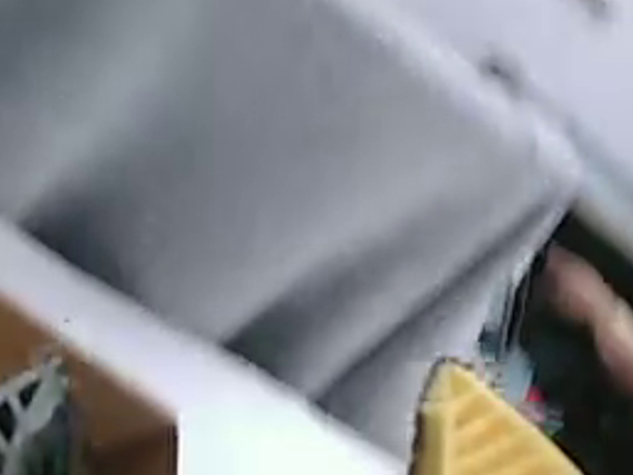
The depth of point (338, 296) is 64 cm.
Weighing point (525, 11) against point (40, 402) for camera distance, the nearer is point (40, 402).
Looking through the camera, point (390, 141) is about 58 cm away.
